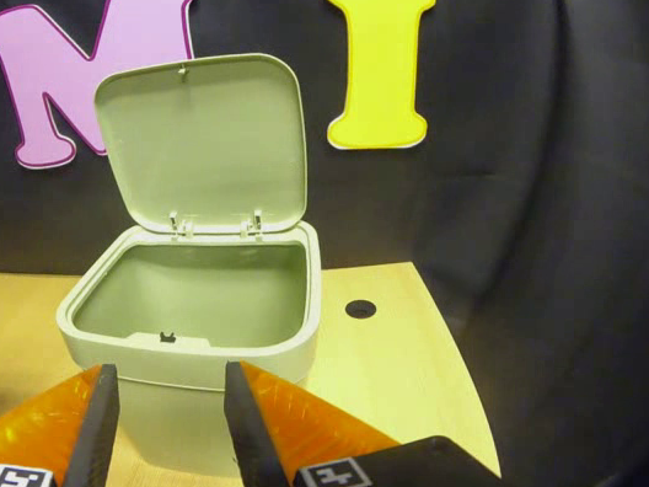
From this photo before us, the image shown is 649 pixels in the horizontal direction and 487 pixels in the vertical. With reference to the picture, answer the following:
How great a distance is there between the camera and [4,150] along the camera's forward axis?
1.560 ft

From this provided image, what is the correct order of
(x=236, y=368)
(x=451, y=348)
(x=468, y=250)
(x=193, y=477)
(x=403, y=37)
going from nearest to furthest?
(x=236, y=368), (x=193, y=477), (x=403, y=37), (x=451, y=348), (x=468, y=250)

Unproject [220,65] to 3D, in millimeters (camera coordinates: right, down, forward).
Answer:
(-74, -161, 285)

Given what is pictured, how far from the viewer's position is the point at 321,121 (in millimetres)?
546

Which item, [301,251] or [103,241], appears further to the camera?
[103,241]

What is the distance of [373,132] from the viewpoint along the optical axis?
1.867 feet

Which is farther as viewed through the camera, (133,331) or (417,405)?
(417,405)

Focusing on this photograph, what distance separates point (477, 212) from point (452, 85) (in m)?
0.269

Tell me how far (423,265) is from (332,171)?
1.054ft

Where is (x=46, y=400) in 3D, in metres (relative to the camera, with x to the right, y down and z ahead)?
(-0.081, 0.061, 0.096)

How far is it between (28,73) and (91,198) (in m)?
0.262

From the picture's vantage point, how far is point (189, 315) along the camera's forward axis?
47.2 cm

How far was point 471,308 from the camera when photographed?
0.857 meters

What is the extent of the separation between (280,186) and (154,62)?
0.284 meters

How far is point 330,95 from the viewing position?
52.2cm

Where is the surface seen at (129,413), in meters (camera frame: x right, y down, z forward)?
(-0.146, 0.169, 0.281)

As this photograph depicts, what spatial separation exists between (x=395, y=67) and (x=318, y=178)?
0.736ft

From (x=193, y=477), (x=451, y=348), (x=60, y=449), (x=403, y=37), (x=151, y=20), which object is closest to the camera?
(x=60, y=449)

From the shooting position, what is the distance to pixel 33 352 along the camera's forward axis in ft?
1.673

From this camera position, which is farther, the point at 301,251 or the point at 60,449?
the point at 301,251

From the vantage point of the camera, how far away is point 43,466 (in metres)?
0.065

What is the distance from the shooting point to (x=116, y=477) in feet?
1.133

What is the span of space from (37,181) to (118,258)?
0.350 meters
